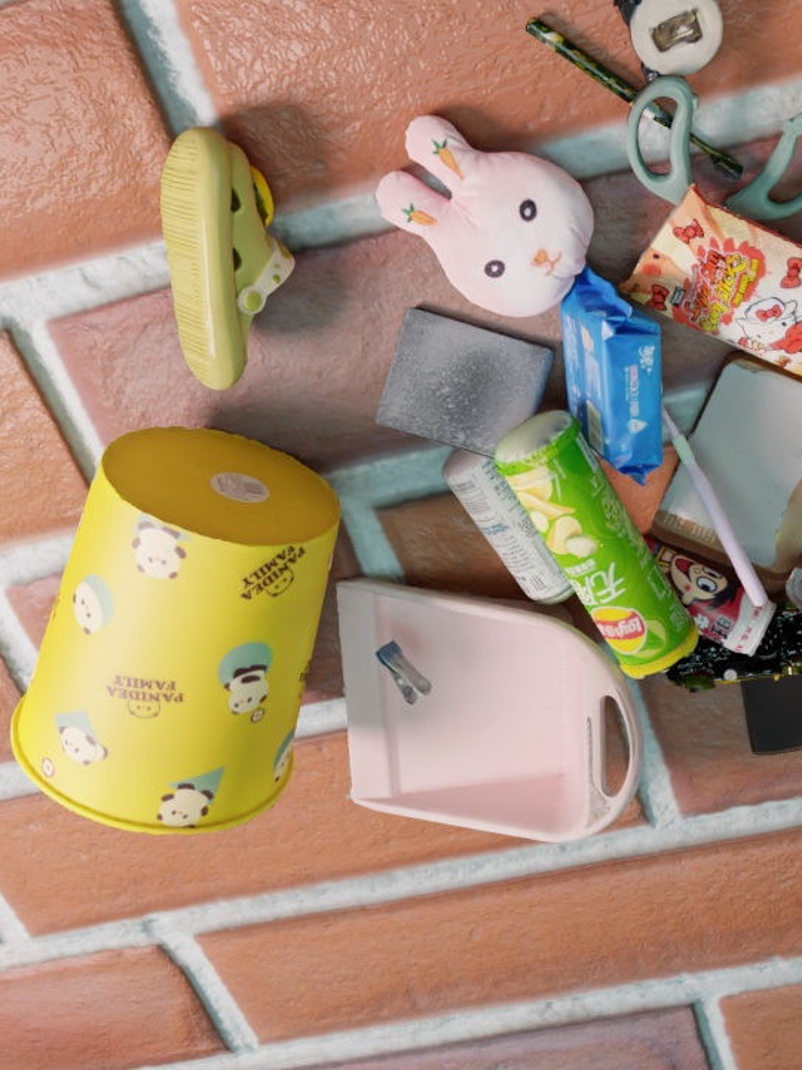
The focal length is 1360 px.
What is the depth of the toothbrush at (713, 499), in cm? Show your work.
Edges: (663, 411), (764, 607)
Real span parallel to the image plane ≈ 17.5 cm
Apparent span = √((764 − 663)² + (607 − 411)²) = 220 px
Distance = focal length × real span ÷ apparent span = 1360 × 17.5 ÷ 220 = 108.2 cm
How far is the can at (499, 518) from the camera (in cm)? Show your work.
Edges: (453, 450), (556, 604)
Real span parallel to the image plane ≈ 15.3 cm
Apparent span = √((556 − 453)² + (604 − 450)²) = 185 px
Distance = focal length × real span ÷ apparent span = 1360 × 15.3 ÷ 185 = 112.5 cm
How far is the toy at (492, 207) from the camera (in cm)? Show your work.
Edges: (387, 174), (581, 272)
Real span parallel to the image plane ≈ 15.8 cm
Apparent span = √((581 − 387)² + (272 − 174)²) = 217 px
Distance = focal length × real span ÷ apparent span = 1360 × 15.8 ÷ 217 = 99.0 cm
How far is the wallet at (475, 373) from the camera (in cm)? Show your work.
Edges: (391, 364), (538, 408)
Real span parallel to the image plane ≈ 11.9 cm
Apparent span = √((538 − 391)² + (408 − 364)²) = 153 px
Distance = focal length × real span ÷ apparent span = 1360 × 11.9 ÷ 153 = 105.8 cm
